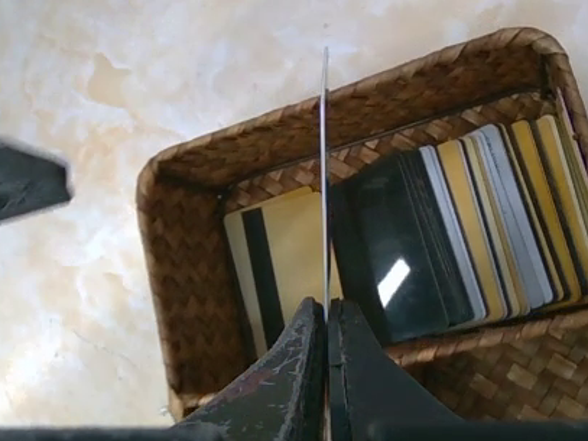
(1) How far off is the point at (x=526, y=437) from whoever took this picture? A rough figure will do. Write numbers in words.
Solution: three centimetres
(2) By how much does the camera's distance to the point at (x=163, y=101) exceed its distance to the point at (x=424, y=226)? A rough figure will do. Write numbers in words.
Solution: eight centimetres
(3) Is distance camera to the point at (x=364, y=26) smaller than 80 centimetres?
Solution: yes
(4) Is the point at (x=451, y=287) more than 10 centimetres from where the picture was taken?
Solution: yes
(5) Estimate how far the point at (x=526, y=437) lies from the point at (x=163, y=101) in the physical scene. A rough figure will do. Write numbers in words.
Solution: thirty-seven centimetres
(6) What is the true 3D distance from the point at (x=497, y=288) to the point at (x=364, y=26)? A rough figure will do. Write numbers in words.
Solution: sixteen centimetres
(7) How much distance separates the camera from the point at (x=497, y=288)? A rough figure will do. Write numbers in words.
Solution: twenty-eight centimetres
